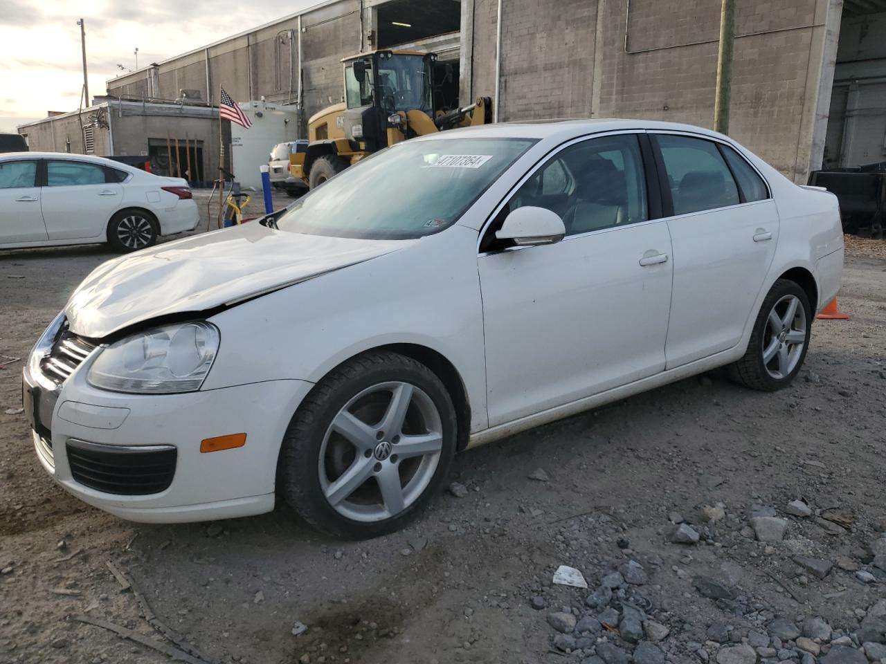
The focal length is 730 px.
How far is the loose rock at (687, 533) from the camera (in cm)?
282.4
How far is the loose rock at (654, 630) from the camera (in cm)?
230.9
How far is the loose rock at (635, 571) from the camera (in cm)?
259.8
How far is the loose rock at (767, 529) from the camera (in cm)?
289.5
